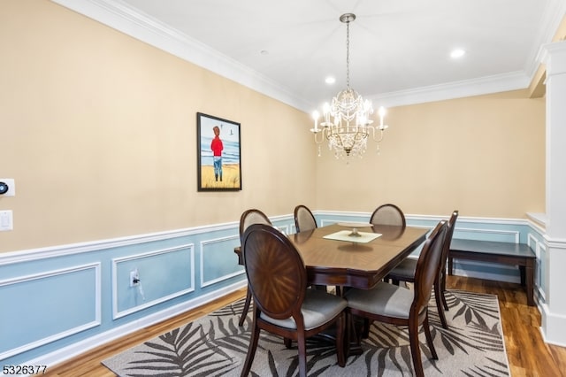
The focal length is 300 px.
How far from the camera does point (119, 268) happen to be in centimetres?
246

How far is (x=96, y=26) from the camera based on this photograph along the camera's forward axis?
2309 mm

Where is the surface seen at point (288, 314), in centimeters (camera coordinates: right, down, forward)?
(3, 70, 168)

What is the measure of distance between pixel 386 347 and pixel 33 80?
304 centimetres

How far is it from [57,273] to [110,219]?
1.62 feet

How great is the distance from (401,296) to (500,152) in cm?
304

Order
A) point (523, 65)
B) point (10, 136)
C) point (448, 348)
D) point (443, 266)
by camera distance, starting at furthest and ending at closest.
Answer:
point (523, 65) > point (443, 266) > point (448, 348) > point (10, 136)

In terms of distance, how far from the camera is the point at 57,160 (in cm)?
209

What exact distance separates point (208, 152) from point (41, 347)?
203 cm

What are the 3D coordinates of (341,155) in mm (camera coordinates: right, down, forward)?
(987, -557, 5113)

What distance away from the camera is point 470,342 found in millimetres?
2324

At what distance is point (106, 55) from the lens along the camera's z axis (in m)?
2.37

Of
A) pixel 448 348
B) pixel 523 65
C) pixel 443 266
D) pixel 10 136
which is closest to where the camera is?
pixel 10 136

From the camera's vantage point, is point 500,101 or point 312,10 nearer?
point 312,10

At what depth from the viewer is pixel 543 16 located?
2.52 meters

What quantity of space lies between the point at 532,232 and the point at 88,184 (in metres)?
4.50

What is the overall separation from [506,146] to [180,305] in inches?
170

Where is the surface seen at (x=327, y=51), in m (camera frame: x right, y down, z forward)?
(0.47, -1.44, 3.21)

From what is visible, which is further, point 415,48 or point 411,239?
point 415,48

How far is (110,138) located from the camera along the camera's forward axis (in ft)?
7.82

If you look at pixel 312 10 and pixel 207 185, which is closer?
pixel 312 10

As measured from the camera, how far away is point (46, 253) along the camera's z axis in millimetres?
2020

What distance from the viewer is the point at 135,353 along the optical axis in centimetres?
219
